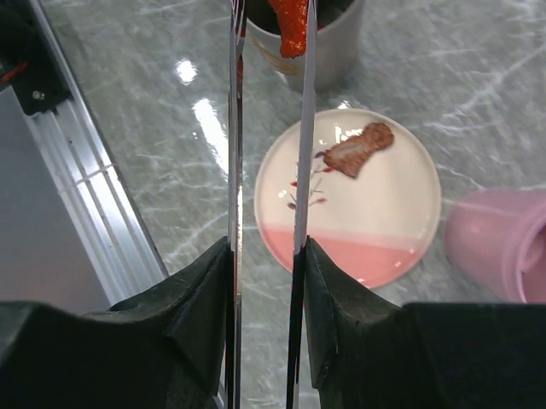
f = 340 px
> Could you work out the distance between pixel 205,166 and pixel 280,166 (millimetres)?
~97 millimetres
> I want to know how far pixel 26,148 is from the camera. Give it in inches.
Close to 18.0 inches.
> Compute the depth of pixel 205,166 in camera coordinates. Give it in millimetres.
Close to 421 millimetres.
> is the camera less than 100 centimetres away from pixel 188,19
yes
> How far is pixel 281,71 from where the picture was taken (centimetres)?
Roughly 33.3 centimetres from the viewpoint.
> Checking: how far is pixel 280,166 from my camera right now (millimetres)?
Somewhere near 398 millimetres.
